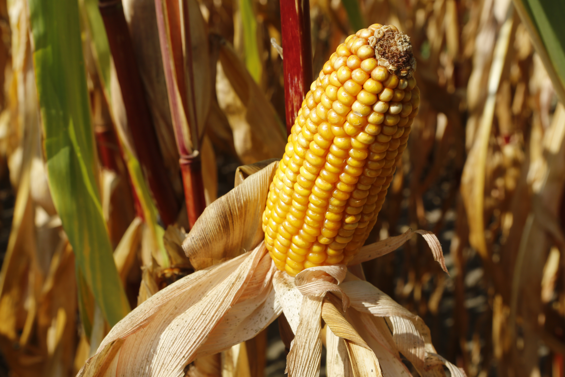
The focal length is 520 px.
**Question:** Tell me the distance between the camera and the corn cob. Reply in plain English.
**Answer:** The distance between the lens and the corn cob is 30 cm.

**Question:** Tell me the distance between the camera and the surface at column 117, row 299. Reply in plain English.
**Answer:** The distance between the lens and the surface at column 117, row 299 is 44 cm.

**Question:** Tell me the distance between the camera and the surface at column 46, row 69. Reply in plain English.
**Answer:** The distance between the lens and the surface at column 46, row 69 is 39 cm.

